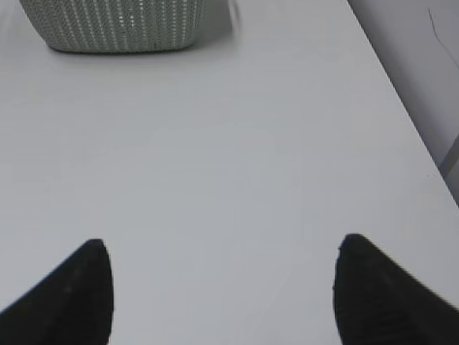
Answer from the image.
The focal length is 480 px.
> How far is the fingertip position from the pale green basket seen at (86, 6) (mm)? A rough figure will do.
403
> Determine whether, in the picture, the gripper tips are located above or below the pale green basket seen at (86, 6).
below
